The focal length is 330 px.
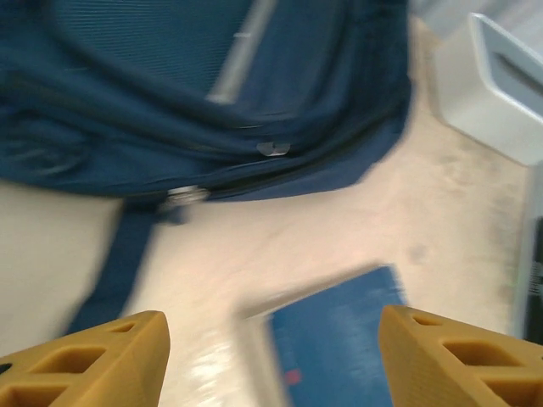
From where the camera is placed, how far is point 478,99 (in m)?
0.339

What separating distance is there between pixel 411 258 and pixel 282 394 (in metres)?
0.151

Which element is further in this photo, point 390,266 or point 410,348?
point 390,266

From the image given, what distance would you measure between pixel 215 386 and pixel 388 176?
215 mm

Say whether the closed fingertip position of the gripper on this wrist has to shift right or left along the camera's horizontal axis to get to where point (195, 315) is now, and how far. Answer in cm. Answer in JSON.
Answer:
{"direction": "left", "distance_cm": 4.4}

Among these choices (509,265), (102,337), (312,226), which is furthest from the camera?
(509,265)

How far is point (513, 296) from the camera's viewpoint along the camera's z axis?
32.1cm

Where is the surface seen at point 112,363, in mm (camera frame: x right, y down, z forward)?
(-30, 31, 64)

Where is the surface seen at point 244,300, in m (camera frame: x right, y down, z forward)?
(-0.015, 0.060, 0.204)

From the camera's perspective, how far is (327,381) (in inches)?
7.80

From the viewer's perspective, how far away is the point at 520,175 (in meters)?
0.411

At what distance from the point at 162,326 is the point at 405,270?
222 millimetres

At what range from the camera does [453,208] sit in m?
0.320

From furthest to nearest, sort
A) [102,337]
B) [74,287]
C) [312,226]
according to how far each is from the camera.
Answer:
[312,226], [74,287], [102,337]

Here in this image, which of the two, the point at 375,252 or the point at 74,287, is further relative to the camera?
the point at 375,252

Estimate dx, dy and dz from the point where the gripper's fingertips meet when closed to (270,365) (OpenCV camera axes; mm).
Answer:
(-1, 61, 103)

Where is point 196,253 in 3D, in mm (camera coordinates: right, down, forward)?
(-44, 30, 202)

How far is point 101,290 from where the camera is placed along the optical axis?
0.173m

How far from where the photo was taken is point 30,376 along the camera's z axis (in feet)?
0.200

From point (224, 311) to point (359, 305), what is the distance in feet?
0.307

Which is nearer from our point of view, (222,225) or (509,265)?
(222,225)

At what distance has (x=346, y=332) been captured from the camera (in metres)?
0.215

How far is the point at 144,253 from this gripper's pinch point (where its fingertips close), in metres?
0.120

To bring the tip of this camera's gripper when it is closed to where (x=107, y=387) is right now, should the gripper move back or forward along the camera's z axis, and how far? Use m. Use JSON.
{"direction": "back", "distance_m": 0.031}

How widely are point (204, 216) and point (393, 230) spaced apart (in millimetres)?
157

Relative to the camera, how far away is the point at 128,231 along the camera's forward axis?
18.9cm

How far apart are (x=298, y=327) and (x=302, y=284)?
3.0 cm
